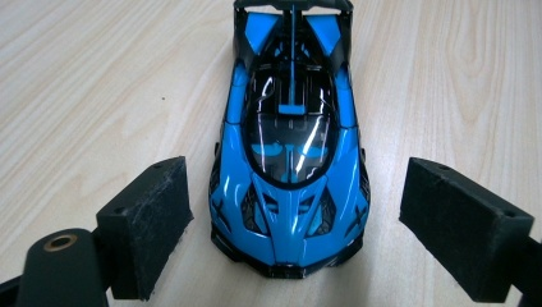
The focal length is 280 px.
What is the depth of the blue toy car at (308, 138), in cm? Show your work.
Real size ≈ 6.1 cm
Endpoints: (221, 138), (358, 138)
Size in pixels = 358 − 221 = 137 px
Distance from the camera = focal length × real size / size in pixels = 280 × 6.1 / 137 = 12.5 cm
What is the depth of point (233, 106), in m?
0.14
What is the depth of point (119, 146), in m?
0.15
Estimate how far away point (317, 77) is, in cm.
13.9
